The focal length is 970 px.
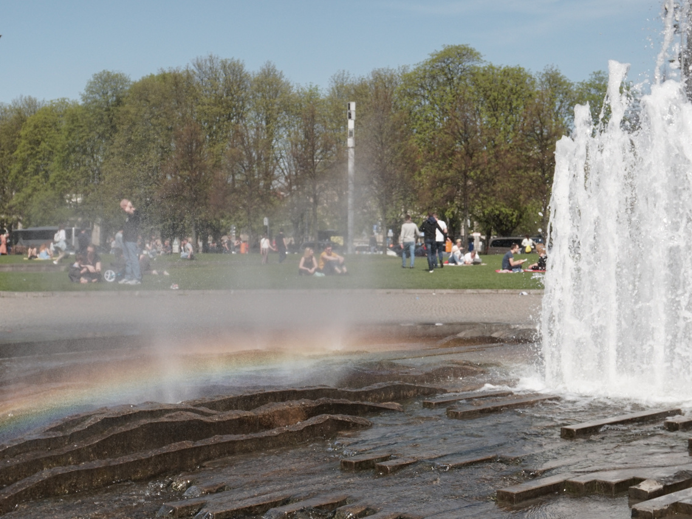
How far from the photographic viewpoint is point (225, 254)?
66.0 meters

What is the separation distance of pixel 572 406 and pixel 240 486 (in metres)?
3.75

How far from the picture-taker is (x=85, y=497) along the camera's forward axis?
5.18m

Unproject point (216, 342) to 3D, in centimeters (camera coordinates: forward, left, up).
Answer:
(1291, 172, -110)

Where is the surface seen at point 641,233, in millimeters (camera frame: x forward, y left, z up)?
(10475, -3146, 281)

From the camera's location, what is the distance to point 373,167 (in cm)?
6816

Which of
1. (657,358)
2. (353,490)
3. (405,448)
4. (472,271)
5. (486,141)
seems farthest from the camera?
(486,141)

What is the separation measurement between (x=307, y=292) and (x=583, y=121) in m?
12.4

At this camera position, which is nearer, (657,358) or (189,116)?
(657,358)

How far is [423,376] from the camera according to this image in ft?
31.1

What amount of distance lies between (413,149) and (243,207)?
13.6 metres

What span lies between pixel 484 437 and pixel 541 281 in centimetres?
2166

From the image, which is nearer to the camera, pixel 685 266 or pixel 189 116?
pixel 685 266

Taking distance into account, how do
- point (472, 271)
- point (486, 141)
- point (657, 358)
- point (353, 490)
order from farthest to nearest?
point (486, 141) > point (472, 271) > point (657, 358) > point (353, 490)

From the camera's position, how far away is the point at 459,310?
60.0 feet

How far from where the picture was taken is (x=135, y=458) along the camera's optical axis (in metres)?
5.64

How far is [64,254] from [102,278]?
23523 millimetres

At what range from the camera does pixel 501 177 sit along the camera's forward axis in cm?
6896

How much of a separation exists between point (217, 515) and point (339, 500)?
64cm

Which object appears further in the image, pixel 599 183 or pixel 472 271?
pixel 472 271

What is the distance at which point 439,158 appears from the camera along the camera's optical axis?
70.8 m

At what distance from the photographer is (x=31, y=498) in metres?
5.09

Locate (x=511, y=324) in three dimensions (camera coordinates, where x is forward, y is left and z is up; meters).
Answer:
(15.32, -2.58, -1.02)
